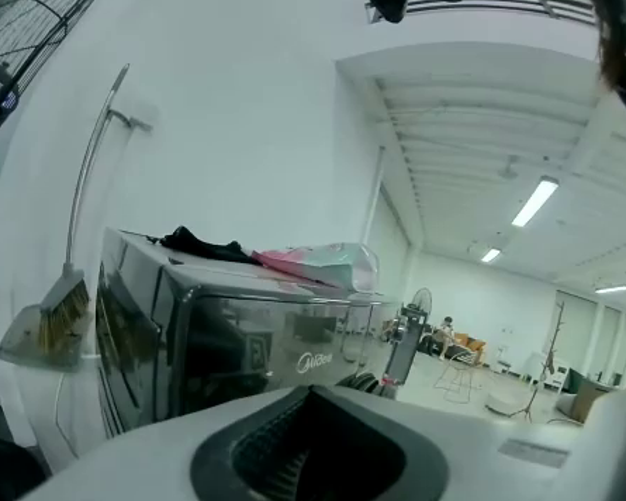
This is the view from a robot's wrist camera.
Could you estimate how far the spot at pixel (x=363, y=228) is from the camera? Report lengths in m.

2.14m

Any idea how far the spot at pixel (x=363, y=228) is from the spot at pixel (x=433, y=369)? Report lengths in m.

3.05m

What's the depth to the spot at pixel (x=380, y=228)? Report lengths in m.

3.02m

